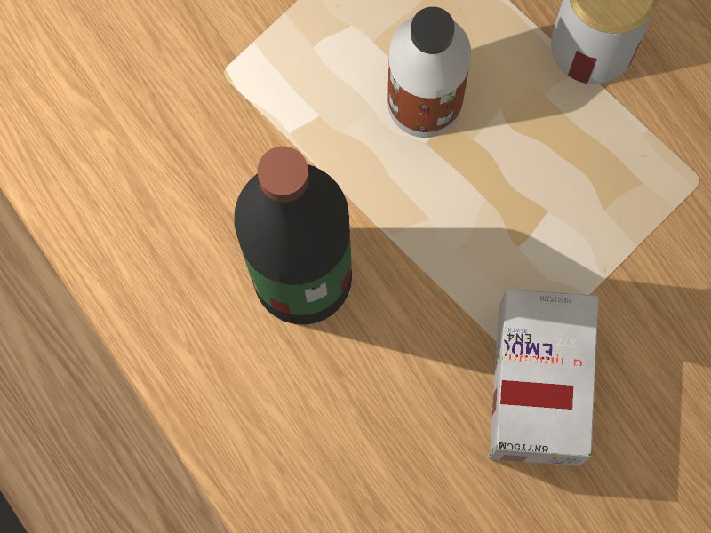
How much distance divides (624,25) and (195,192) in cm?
35.2

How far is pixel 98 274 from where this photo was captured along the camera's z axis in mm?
1273

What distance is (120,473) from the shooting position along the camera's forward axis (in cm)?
212.3

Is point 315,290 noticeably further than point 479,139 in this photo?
No

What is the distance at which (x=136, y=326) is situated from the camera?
1265 mm

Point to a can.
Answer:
(599, 36)

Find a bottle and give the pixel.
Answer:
(427, 73)

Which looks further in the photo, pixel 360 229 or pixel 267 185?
pixel 360 229

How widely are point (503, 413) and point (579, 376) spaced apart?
0.061 m

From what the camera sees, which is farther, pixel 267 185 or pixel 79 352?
pixel 79 352

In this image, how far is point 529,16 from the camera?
4.316ft

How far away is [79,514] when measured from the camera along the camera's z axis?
6.931ft

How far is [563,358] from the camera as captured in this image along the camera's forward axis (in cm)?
118.6

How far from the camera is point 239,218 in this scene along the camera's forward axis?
1.080 meters

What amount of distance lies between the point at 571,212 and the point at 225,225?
268 millimetres

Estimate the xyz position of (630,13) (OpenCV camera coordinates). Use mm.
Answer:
(197, -181, 1185)

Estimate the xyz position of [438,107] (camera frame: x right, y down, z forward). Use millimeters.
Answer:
(61, -117, 1222)

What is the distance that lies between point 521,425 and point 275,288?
0.663ft

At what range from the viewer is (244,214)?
1071mm
